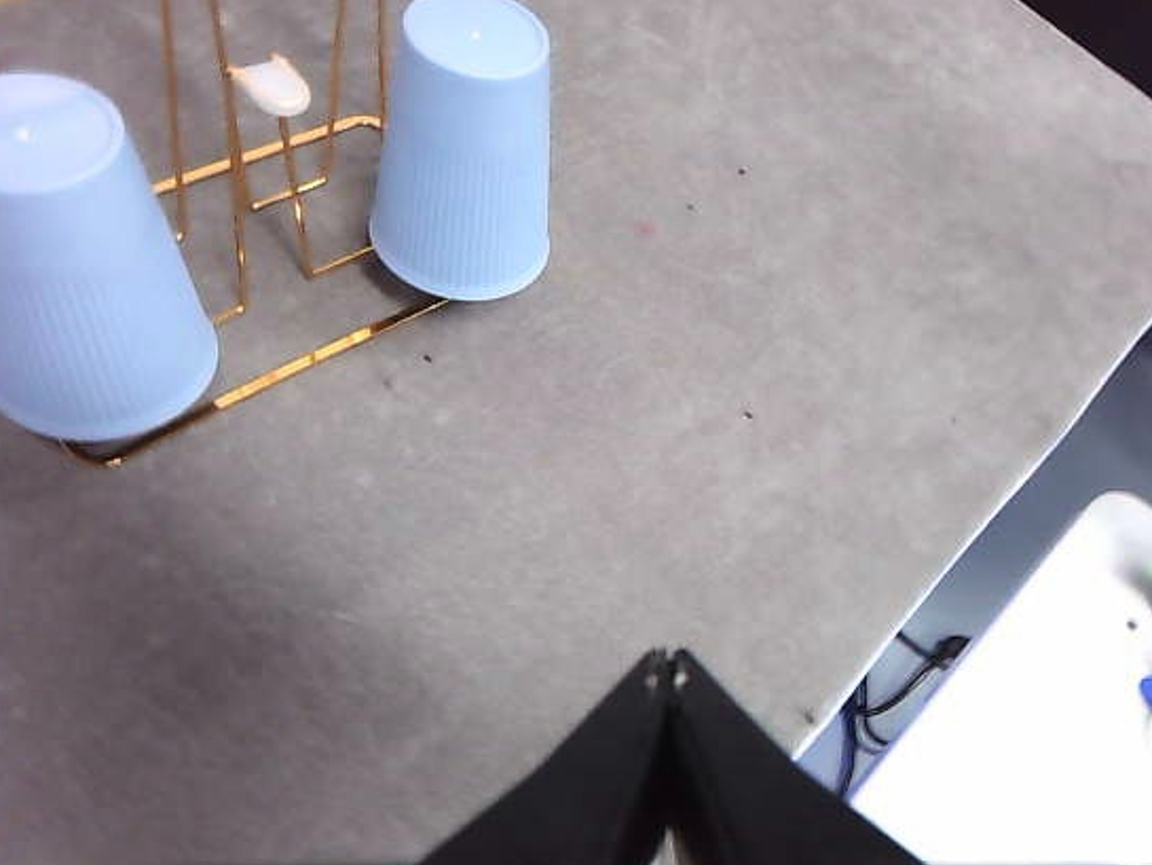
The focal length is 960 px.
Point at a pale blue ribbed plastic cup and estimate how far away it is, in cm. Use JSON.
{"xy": [461, 199], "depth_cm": 41.9}
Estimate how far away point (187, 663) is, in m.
0.38
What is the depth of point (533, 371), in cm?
49.1
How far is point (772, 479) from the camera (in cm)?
49.3
